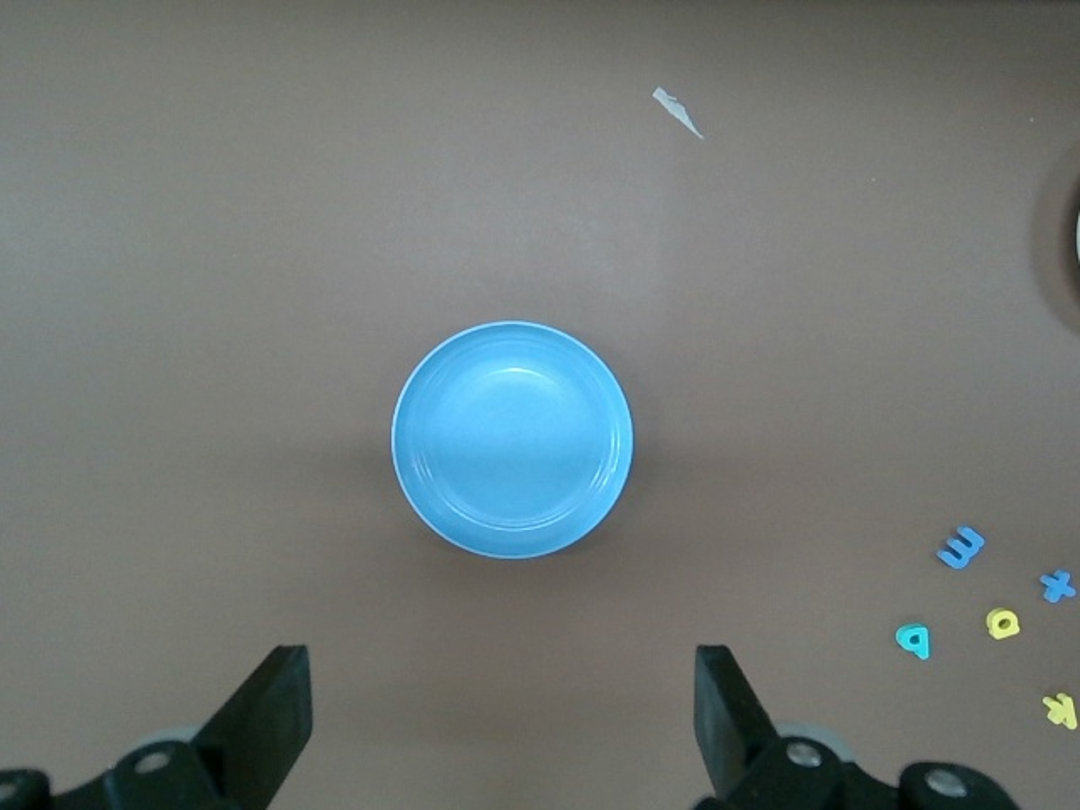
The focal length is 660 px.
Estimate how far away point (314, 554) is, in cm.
56.6
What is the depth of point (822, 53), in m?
0.527
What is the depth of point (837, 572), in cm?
58.1
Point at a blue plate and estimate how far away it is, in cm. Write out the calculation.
Location: (512, 439)
Edges: (392, 440), (631, 440)
Apparent size = 631 - 392 = 239 px
Real size ~ 19.6 cm
Distance from the camera = focal length * real size / apparent size = 660 * 19.6 / 239 = 54.1 cm
